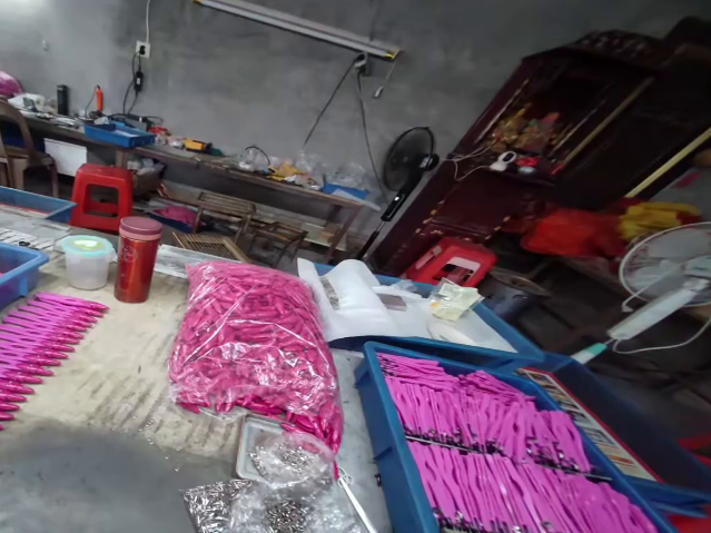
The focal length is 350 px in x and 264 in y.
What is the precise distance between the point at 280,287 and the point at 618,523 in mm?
507

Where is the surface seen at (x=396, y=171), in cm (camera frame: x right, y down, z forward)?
(20.1, -76.4, 253.4)

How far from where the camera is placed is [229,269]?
582 millimetres

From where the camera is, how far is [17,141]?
5.418ft

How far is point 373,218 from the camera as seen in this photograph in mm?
3204

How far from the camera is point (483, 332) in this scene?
891mm

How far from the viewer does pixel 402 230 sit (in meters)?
2.952

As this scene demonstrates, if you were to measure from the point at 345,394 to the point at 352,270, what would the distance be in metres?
0.369

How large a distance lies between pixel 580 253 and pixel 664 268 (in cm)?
59.2

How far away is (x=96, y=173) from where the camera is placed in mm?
1735

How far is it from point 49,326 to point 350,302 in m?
0.525

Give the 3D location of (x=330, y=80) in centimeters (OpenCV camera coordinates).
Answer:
(-19.3, -145.8, 239.9)

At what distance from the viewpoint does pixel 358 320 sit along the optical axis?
24.65 inches

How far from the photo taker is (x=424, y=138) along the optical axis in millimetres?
2210

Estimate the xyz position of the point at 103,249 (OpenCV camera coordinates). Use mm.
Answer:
(-397, -47, 480)

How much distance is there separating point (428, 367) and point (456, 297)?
0.397 m

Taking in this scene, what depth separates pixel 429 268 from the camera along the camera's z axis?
2.707 m
